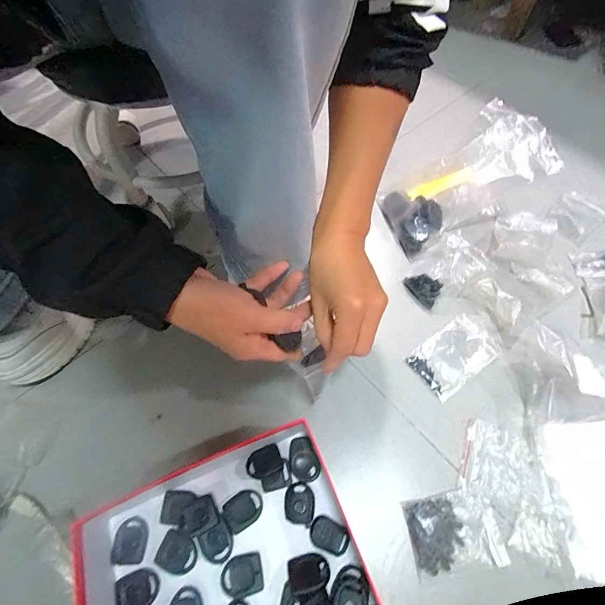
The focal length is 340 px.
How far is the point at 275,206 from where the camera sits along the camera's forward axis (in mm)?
233

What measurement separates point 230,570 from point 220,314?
0.886ft

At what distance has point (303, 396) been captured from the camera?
1.353 ft

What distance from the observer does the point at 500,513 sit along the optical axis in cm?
34.7

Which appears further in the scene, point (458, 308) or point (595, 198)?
point (595, 198)

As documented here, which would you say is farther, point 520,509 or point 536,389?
point 536,389

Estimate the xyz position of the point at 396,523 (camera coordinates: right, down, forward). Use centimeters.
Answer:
(9.6, 22.7, 34.6)

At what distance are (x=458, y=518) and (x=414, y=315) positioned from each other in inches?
9.18

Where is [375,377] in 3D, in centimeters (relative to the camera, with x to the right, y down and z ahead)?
(9.1, 9.3, 42.0)

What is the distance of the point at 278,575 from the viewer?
1.067ft

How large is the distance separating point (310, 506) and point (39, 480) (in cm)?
29.8

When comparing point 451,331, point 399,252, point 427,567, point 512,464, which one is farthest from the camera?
point 399,252

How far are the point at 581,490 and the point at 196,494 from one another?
15.56 inches

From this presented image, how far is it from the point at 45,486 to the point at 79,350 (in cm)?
15.7

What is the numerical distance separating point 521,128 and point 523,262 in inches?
6.82

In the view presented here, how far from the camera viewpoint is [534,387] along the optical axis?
1.314 feet

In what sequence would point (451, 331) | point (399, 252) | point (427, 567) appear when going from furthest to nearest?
point (399, 252), point (451, 331), point (427, 567)

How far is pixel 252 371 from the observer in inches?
16.91

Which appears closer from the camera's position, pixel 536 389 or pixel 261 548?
pixel 261 548

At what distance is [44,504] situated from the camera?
1.179 ft

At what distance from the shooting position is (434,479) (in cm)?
36.2

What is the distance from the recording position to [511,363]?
423 millimetres

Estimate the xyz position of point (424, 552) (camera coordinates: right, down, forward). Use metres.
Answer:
(0.120, 0.246, 0.333)
